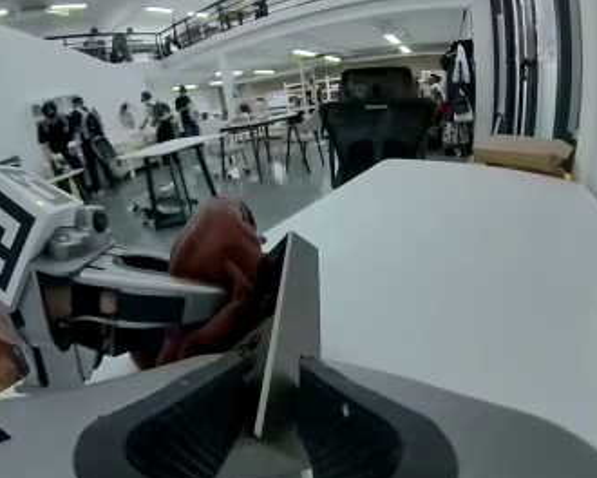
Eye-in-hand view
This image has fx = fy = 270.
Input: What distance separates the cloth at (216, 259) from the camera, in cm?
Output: 17.8 centimetres
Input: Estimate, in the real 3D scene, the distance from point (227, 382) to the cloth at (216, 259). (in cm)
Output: 10.0 centimetres
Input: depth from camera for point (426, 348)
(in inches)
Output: 9.4 inches
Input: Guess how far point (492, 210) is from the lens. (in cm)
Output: 48.2 centimetres
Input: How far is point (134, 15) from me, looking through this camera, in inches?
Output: 160.7 inches
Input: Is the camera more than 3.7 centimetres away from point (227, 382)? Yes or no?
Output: Yes
